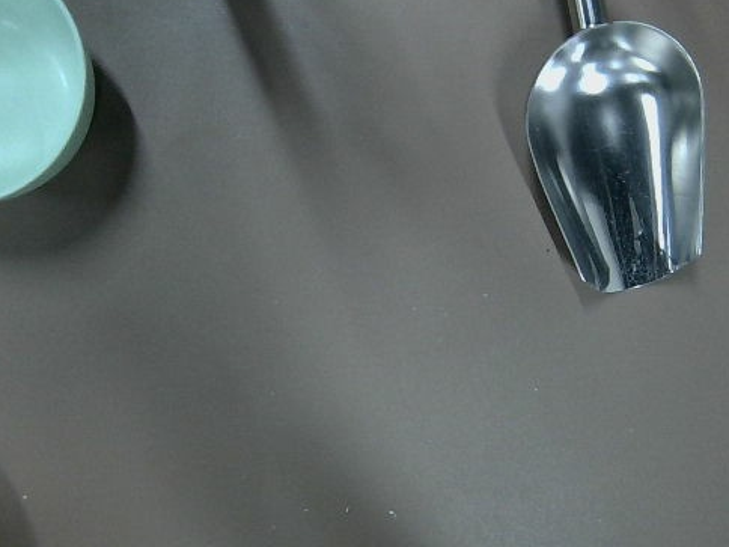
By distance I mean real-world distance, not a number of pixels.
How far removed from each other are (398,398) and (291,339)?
0.239ft

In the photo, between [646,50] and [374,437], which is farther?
[374,437]

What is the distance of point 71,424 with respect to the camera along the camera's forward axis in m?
0.418

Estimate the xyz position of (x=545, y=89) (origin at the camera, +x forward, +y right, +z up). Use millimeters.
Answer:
(376, 98, 99)

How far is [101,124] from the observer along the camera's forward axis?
1.382 feet

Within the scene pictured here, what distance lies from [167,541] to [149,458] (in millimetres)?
51

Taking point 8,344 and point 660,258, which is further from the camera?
point 8,344

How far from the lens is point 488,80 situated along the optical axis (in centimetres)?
41.5

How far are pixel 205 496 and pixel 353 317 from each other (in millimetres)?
139

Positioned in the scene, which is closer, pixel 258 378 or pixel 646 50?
pixel 646 50

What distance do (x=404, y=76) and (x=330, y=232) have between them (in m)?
0.103

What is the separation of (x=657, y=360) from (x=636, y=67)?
0.552ft

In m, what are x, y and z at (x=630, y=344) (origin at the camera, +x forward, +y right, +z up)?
(0.410, 0.157, -0.042)

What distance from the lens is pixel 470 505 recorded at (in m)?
0.411

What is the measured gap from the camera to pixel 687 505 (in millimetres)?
407

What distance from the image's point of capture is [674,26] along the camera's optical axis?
1.351ft

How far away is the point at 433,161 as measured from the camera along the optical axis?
1.362ft

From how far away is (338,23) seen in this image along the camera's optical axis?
1.371 feet

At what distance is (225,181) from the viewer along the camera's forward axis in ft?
1.372

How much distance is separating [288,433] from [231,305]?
0.084 metres

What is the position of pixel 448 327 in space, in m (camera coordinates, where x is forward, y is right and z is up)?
(0.413, 0.050, -0.032)
